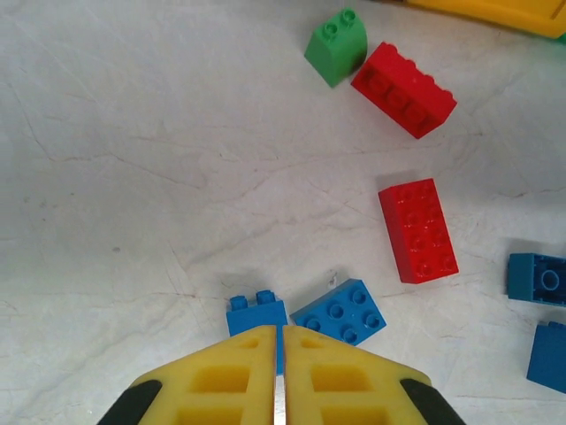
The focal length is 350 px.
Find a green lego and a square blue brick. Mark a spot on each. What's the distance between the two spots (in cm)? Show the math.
Green lego: pixel (337, 49), depth ≈ 22.1 cm
Square blue brick: pixel (345, 314), depth ≈ 20.2 cm
Difference in the image plane ≈ 16.4 cm
Depth difference = 22.1 − 20.2 = 1.9 cm
Total distance = √(difference in the image plane² + depth difference²) = √(16.4² + 1.9²) = 16.5 cm
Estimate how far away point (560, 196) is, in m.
0.26
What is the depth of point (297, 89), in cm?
24.2
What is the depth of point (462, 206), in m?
0.25
